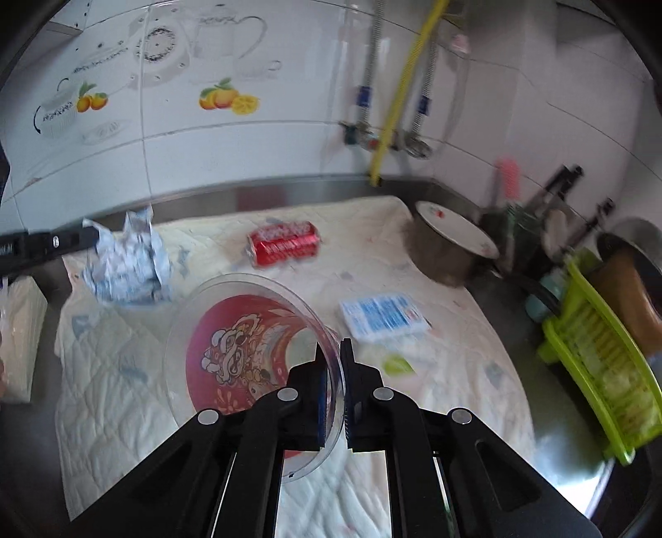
Distance from camera: which is greater, the quilted cloth or the metal pot? Reply in plain English. I'd go with the metal pot.
I need the length of the can. Reply in plain English. 11.2 cm or so.
Compute the depth of the blue-and-white packet in camera coordinates. Reply in plain English. Estimated at 31.6 cm.
How far from the blue-and-white packet near x=383, y=317 is the metal pot near x=451, y=248? Reply in plain English. The distance is about 19.1 cm.
What's the distance from my viewpoint to the can? Reply in plain English. The can sits about 38.6 cm away.
